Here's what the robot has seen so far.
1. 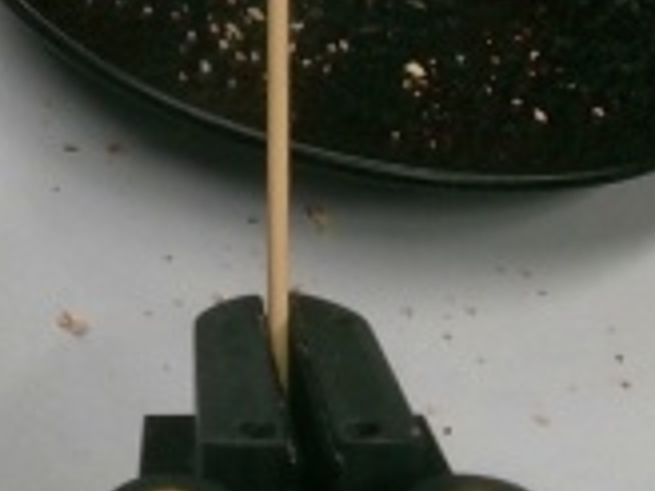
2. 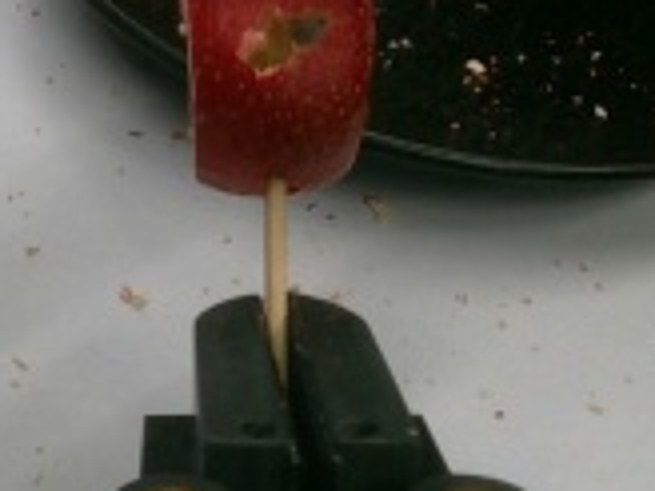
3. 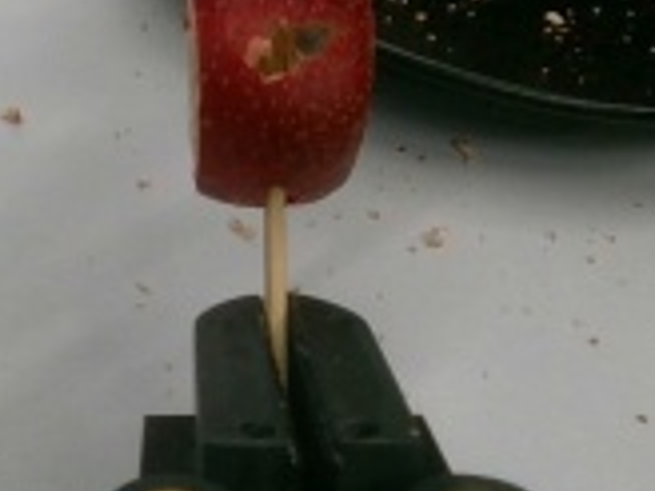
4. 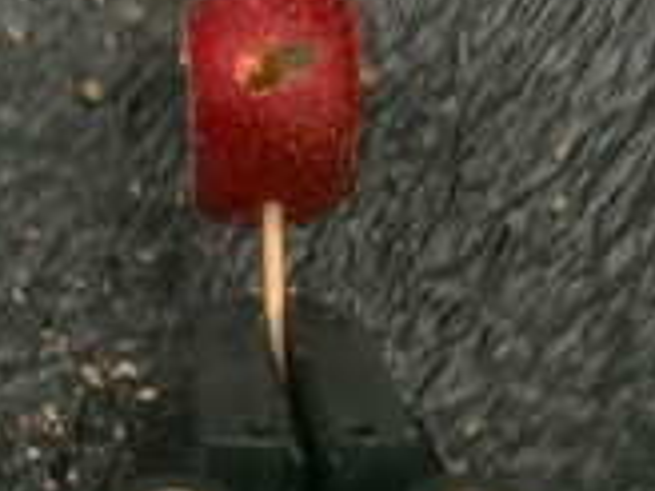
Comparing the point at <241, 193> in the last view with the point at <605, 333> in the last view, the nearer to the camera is the point at <241, 193> in the last view.
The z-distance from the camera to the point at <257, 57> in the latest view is 10 cm.
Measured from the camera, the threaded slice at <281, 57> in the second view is 8 cm away.
